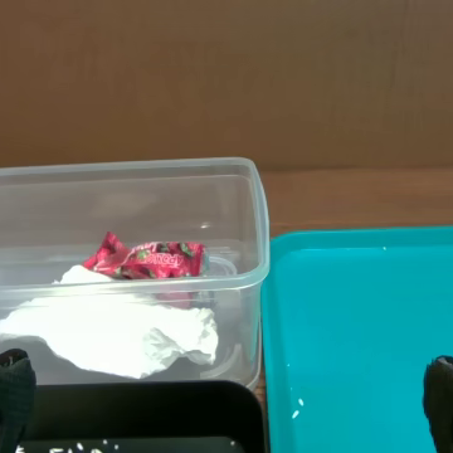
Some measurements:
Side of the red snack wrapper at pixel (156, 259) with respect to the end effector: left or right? Left
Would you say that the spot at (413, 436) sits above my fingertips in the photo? No
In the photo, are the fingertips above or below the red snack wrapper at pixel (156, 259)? Below
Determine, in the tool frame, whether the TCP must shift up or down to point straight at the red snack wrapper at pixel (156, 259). Down
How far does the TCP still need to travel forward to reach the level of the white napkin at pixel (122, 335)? About 15.3 cm
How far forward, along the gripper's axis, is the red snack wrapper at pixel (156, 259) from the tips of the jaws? About 21.6 cm
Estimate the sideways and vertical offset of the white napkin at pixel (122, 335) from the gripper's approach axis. Left 7.6 cm / down 12.1 cm
